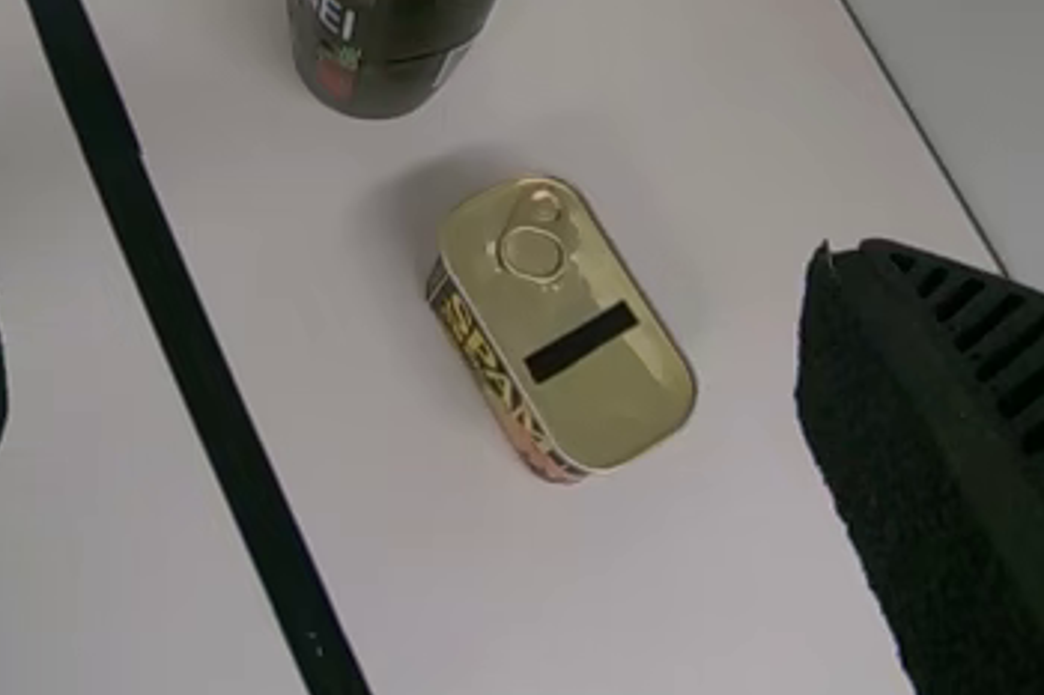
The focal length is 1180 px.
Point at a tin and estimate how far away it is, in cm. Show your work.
Position in the image: (565, 329)
Endpoints: (468, 197), (636, 457)
Span in pixels = sqrt((636 - 468)^2 + (457 - 197)^2) = 310 px
Physical span: about 10.2 cm
Distance from the camera = focal length * physical span / span in pixels = 1180 * 10.2 / 310 = 38.8 cm
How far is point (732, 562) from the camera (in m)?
0.419
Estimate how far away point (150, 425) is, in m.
0.395
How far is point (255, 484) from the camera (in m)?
0.395
